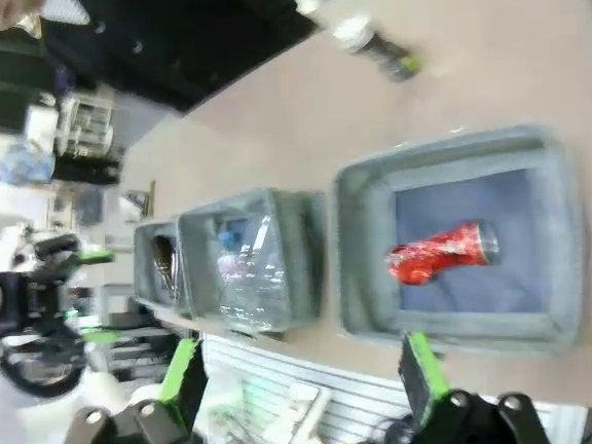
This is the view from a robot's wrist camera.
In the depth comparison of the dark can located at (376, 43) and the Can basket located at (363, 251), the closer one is the dark can.
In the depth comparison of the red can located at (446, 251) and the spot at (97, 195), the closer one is the red can located at (446, 251).
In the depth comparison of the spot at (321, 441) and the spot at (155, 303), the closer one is the spot at (321, 441).
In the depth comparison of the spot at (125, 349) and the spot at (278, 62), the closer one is the spot at (278, 62).
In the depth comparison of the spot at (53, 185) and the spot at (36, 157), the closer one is the spot at (36, 157).
